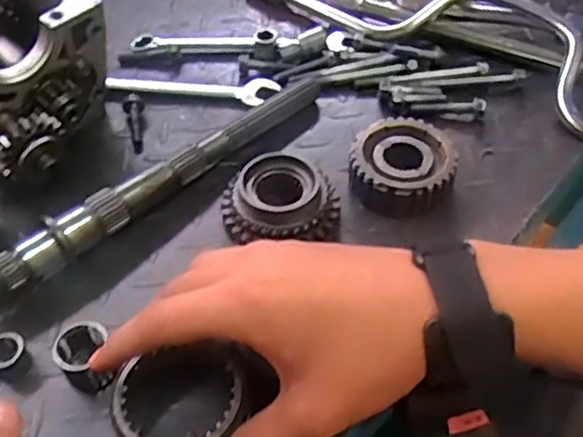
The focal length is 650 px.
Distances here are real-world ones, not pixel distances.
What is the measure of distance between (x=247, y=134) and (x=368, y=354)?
0.232 m

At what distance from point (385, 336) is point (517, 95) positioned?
295 millimetres

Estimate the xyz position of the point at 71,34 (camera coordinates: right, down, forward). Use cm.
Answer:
(-14.5, -12.0, 42.3)

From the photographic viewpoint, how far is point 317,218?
0.409m

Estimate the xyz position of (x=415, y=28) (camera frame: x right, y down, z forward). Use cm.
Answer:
(10.1, -15.5, 53.8)

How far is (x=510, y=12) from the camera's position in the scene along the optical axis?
52.5 centimetres

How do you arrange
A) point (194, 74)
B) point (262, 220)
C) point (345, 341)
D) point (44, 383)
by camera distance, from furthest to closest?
point (194, 74) → point (262, 220) → point (44, 383) → point (345, 341)

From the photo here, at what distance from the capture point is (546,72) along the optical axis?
1.689ft

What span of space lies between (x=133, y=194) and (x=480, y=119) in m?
0.256

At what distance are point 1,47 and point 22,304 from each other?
0.190 m

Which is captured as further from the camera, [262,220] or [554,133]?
[554,133]

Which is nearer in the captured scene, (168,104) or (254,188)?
(254,188)

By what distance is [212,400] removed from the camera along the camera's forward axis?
0.350 metres

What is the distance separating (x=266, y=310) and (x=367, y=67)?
290 millimetres

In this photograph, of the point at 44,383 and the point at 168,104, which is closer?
the point at 44,383

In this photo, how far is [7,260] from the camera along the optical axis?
376mm

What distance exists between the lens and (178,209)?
0.442 meters

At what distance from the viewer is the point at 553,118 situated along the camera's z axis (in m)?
0.486

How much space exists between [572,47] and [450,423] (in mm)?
312

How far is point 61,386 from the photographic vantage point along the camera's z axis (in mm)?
361

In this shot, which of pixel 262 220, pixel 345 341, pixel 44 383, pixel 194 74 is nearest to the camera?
pixel 345 341

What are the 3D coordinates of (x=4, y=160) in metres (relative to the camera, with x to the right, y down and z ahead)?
(-0.179, -0.036, 0.401)

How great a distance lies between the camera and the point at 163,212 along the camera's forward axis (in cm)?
43.8
